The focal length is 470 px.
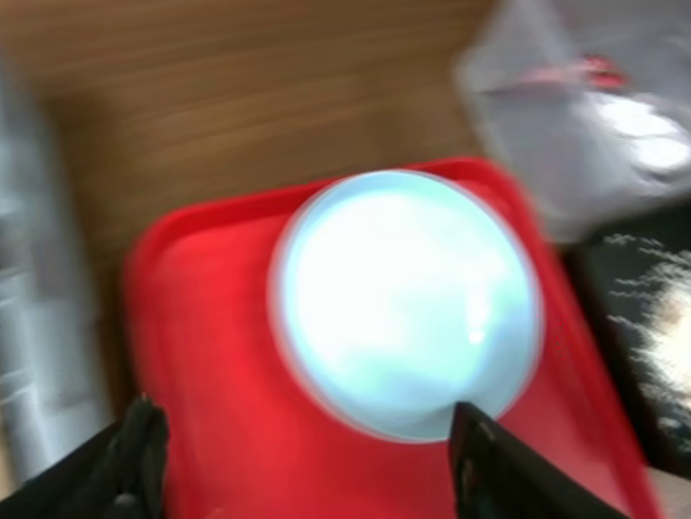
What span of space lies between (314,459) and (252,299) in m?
0.108

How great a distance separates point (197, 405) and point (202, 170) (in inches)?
6.36

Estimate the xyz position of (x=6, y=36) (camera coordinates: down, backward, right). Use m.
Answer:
(-0.162, -0.319, -0.247)

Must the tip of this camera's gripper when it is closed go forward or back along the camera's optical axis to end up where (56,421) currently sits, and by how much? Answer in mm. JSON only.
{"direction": "forward", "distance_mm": 92}

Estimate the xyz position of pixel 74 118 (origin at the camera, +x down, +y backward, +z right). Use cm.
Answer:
(-9.9, -31.4, -19.2)

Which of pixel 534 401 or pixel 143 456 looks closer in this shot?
pixel 143 456

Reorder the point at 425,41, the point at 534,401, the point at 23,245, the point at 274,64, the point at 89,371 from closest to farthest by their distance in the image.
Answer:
the point at 23,245, the point at 89,371, the point at 534,401, the point at 274,64, the point at 425,41

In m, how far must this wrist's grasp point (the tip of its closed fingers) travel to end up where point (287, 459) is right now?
0.209

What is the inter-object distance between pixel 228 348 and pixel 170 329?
3.8cm

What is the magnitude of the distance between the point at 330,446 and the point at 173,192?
19.9 centimetres

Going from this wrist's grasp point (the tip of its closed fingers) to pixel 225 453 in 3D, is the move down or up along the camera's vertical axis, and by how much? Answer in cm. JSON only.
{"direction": "down", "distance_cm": 8.2}

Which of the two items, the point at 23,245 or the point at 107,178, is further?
the point at 107,178

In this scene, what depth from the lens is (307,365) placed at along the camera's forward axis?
29.5 cm

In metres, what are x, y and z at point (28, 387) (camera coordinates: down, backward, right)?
(0.050, -0.173, -0.125)

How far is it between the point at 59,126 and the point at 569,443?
0.419 metres

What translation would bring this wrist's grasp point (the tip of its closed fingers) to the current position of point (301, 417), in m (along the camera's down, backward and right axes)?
(0.065, -0.197, -0.019)

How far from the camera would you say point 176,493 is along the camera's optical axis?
25.9cm

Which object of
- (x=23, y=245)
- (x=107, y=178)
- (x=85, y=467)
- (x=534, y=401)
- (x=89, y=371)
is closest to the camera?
(x=85, y=467)

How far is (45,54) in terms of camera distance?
0.323 m

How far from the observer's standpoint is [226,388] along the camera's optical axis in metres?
0.285

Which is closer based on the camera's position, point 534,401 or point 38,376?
point 38,376

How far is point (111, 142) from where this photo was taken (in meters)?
0.317

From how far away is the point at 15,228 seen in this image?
19.4cm

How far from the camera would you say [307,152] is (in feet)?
1.167

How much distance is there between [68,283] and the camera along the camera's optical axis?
24.5cm

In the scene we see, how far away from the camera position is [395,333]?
322 millimetres

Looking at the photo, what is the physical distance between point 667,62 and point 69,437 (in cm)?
58.8
